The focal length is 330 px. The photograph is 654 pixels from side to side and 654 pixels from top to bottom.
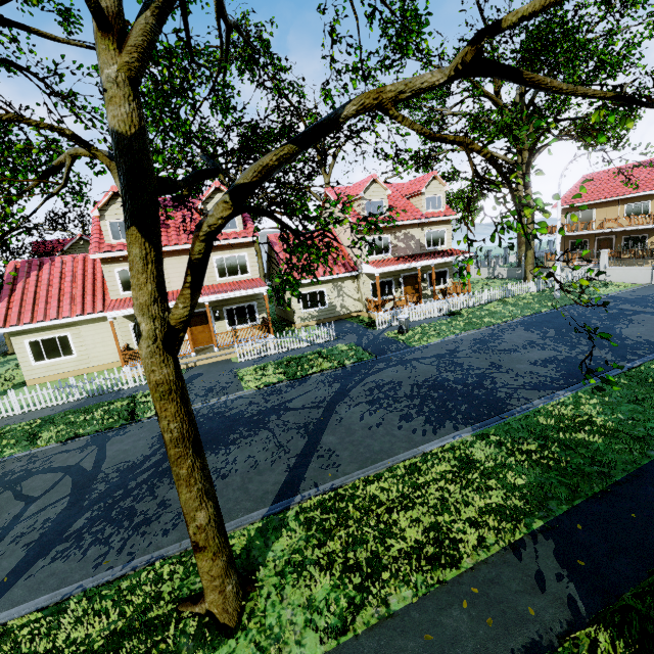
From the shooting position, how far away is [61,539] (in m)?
6.86

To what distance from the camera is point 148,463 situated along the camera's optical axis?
918 cm

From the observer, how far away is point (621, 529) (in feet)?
17.4

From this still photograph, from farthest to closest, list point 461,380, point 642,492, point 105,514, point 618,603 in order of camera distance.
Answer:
1. point 461,380
2. point 105,514
3. point 642,492
4. point 618,603

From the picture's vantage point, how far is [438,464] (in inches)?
295

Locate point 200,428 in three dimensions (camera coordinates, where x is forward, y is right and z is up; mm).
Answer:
(10805, -4170, -3360)

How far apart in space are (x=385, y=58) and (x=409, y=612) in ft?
86.6

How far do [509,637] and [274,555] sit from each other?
3.63 meters

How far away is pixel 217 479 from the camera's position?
8.09 m

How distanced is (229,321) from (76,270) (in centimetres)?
925

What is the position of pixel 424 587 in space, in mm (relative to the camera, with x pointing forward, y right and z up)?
(4844, 1446, -3852)

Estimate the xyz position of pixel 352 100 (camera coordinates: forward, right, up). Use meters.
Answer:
(3.14, 0.24, 2.18)

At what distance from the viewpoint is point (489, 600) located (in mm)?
4543

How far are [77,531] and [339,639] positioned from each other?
6.13m

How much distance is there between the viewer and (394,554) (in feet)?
17.7

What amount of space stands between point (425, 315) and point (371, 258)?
5443 millimetres

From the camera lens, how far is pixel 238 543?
6.18m

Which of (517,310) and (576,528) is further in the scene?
(517,310)

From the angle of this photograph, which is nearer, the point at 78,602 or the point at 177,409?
the point at 177,409

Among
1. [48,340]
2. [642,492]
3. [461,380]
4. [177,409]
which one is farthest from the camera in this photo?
[48,340]

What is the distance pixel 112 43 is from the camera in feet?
11.0

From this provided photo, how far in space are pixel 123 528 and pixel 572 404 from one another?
11.7 m

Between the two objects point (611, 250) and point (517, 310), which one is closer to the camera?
point (517, 310)
